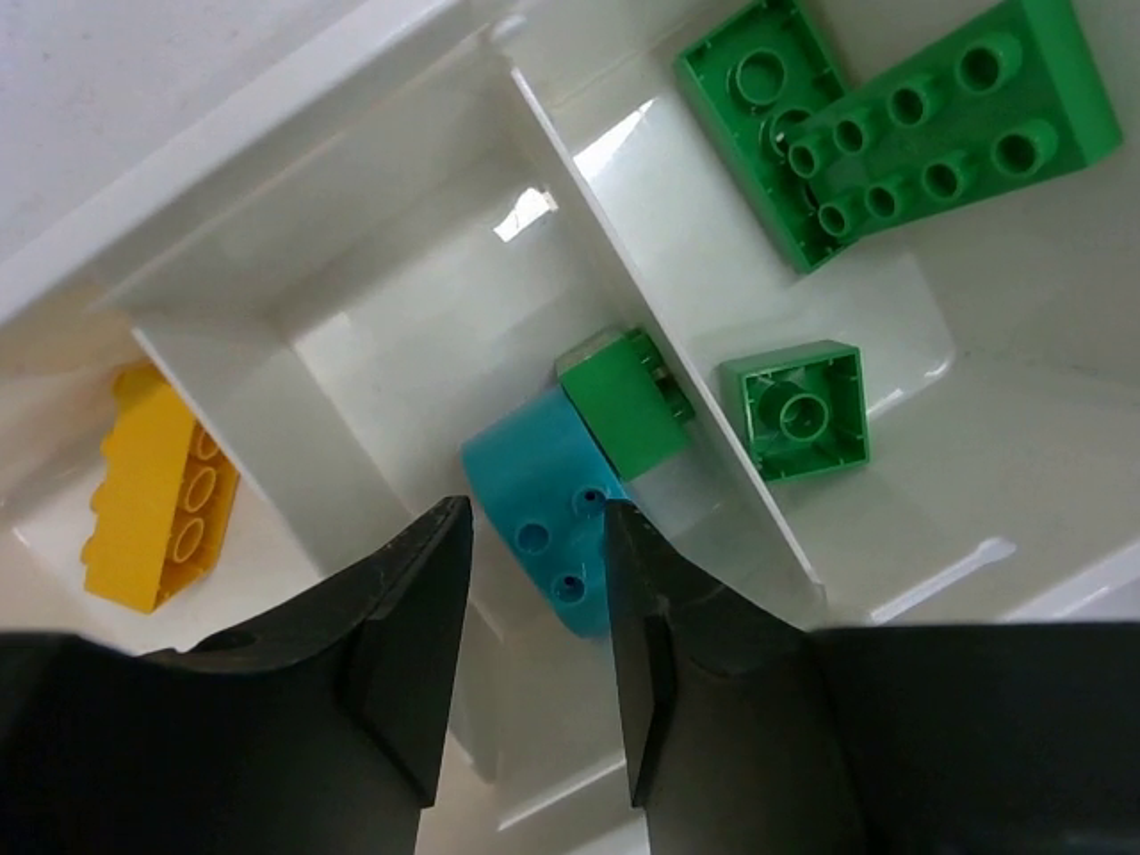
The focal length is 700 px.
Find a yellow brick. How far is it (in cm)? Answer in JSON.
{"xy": [164, 497], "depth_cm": 17.4}
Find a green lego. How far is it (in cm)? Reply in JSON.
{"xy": [793, 399], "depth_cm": 18.3}
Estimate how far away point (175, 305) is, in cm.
15.2
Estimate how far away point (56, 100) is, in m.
0.183
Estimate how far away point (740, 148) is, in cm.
17.7
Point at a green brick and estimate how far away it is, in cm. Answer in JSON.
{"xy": [1000, 111], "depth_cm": 12.0}
